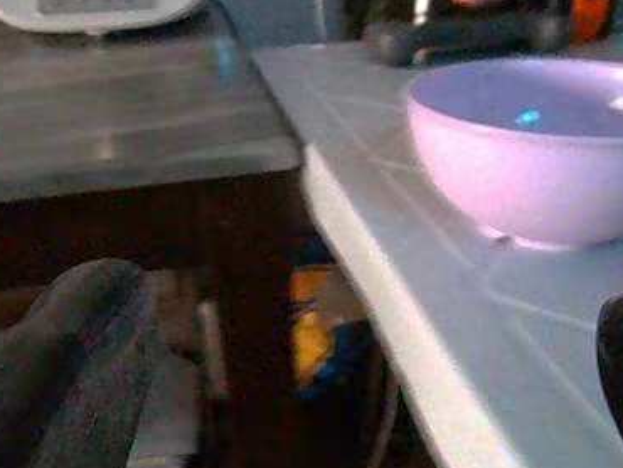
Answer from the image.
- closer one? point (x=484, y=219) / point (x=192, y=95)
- Point (x=484, y=219) is in front.
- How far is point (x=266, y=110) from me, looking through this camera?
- I'd estimate 51.7 cm.
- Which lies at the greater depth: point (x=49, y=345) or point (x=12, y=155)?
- The farther one is point (x=12, y=155).
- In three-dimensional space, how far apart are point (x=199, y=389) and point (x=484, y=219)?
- Estimated: 72.7 cm.
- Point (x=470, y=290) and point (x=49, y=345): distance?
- Roughly 22.4 cm in a straight line.
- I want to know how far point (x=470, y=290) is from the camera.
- Approximately 27.7 cm.
